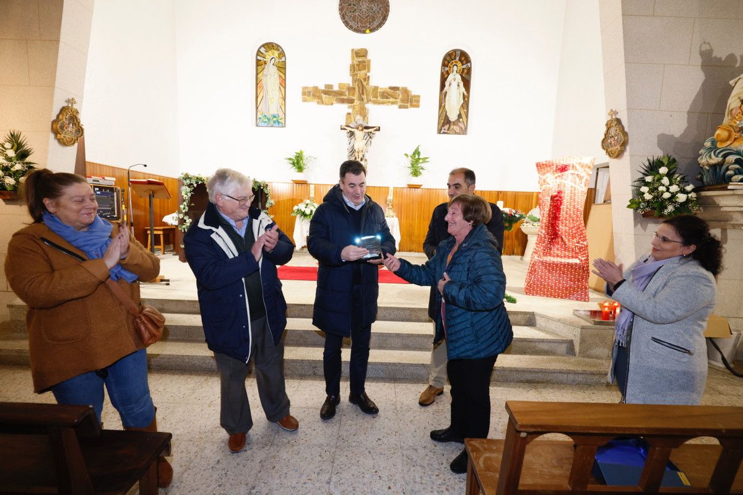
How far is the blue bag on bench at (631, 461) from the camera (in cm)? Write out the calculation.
Edge pixels: (593, 474), (686, 476)
True span ≈ 34.8 cm
Span in pixels = sqrt((686 - 593)^2 + (476 - 474)^2) = 93 px
Focal length ≈ 340 px
Depth = focal length * true span / span in pixels = 340 * 34.8 / 93 = 127.2 cm
